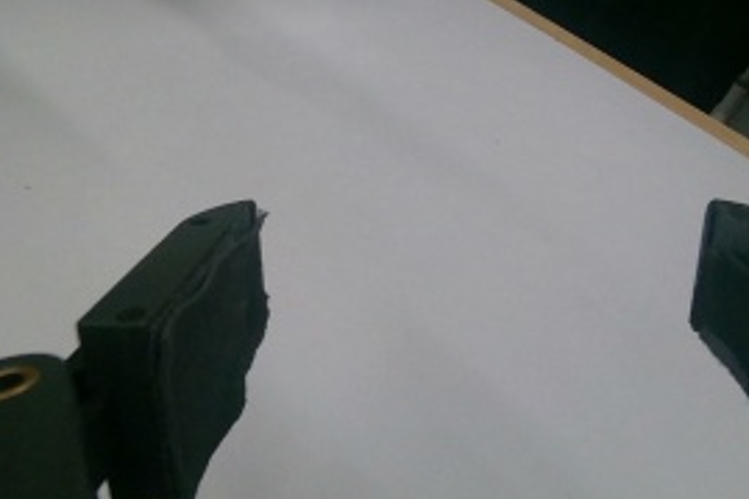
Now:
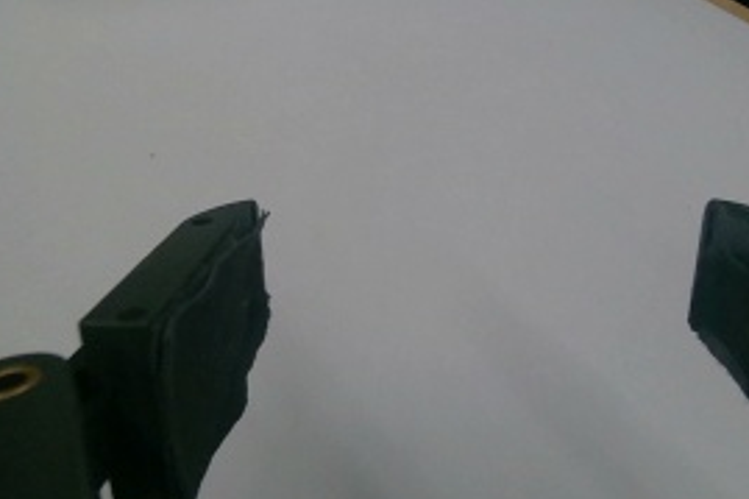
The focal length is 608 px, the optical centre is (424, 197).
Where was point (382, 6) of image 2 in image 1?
[273, 45]
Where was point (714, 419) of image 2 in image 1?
[562, 423]
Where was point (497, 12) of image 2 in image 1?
[383, 55]
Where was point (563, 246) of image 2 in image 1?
[435, 272]
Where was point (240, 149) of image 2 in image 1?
[122, 179]
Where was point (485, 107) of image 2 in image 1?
[368, 143]
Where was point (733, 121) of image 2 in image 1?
[594, 159]
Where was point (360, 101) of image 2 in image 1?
[246, 135]
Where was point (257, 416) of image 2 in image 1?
hidden
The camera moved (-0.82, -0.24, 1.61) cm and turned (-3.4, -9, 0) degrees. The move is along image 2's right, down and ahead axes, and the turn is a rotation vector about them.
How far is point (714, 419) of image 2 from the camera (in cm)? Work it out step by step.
Same point in image 1: (562, 423)
Lens distortion: small
With the camera's turn undone = (562, 423) rotated by (3.4, 9, 0) degrees = (663, 393)
Shift in x = 663 − 714 = -51 px
Pixels from centre = 663 − 424 = 239 px
Depth = (focal length × move right − pixels from centre × move ahead) / shift = (608 × (-0.82) − 239 × 1.61) / (-51) = (-498.56 − 384.79) / (-51) = -883.35 / (-51) = 17.3 cm
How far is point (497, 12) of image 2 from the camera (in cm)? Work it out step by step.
Same point in image 1: (383, 55)
Lens distortion: small
With the camera's turn undone = (383, 55) rotated by (3.4, 9, 0) degrees = (479, 16)
Shift in x = 479 − 497 = -18 px
Pixels from centre = 479 − 424 = 55 px
Depth = (focal length × move right − pixels from centre × move ahead) / shift = (608 × (-0.82) − 55 × 1.61) / (-18) = (-498.56 − 88.55) / (-18) = -587.11 / (-18) = 32.6 cm
